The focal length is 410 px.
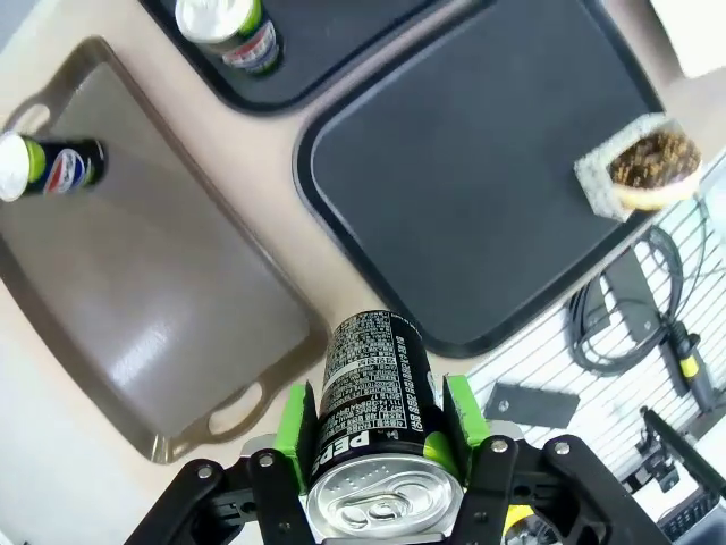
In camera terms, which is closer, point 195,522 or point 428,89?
point 195,522

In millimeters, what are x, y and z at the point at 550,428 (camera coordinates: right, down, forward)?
(298, 238, 577)

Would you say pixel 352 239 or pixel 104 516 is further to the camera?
pixel 104 516

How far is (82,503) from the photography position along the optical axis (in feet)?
1.574

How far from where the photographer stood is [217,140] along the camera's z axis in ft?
1.103

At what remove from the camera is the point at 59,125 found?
0.324 m

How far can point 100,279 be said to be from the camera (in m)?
0.369

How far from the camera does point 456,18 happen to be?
1.001ft

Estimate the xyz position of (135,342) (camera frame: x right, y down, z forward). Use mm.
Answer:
(-241, 68, 388)

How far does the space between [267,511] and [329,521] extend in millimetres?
34

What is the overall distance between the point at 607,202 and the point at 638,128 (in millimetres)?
84

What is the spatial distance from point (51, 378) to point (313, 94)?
461 millimetres

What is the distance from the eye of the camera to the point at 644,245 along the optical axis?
0.508 metres

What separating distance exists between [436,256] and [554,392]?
0.360 m

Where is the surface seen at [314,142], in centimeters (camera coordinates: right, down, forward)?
(-4.1, -11.6, 33.6)

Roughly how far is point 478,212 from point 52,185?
0.370 m

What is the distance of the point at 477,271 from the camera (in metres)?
0.368

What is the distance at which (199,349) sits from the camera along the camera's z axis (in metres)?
0.389

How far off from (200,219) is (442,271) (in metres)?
0.226

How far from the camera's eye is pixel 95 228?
354 millimetres

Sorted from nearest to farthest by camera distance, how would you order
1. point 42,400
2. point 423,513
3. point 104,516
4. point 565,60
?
point 423,513 < point 565,60 < point 42,400 < point 104,516

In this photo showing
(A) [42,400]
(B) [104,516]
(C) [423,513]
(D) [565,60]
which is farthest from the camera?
(B) [104,516]

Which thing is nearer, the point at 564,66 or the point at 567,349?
the point at 564,66
